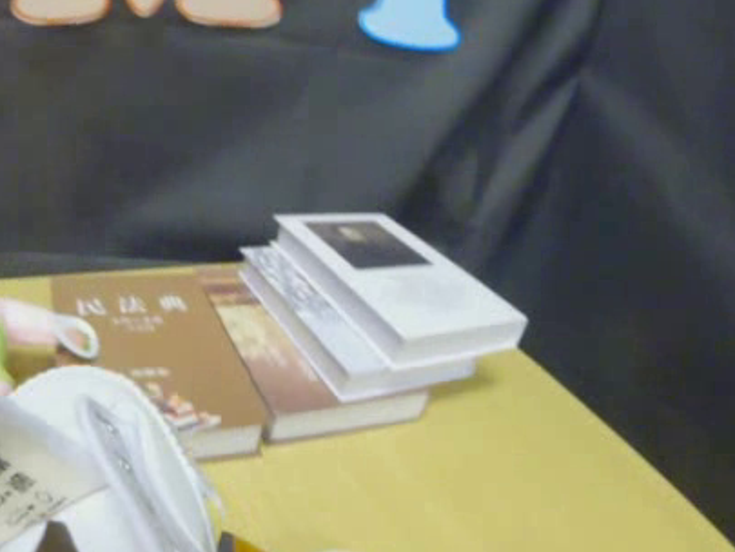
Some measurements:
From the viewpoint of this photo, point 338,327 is 58.7 cm away.
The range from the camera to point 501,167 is 110.0 cm.
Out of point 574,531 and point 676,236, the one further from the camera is point 676,236.
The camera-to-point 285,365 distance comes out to 56.5 cm.
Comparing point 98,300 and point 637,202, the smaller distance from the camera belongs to point 98,300.
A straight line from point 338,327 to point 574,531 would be 32.7 cm long.
